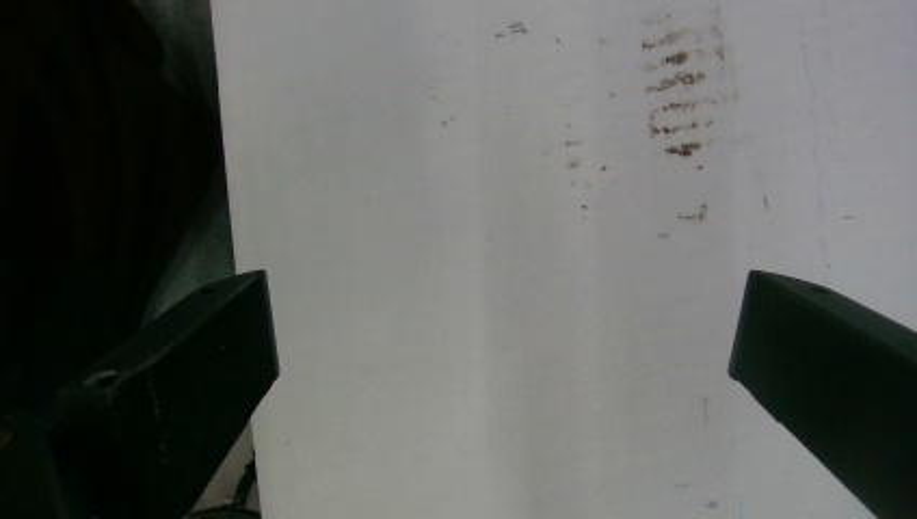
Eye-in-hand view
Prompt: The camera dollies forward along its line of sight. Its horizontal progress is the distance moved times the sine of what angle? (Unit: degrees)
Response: 5

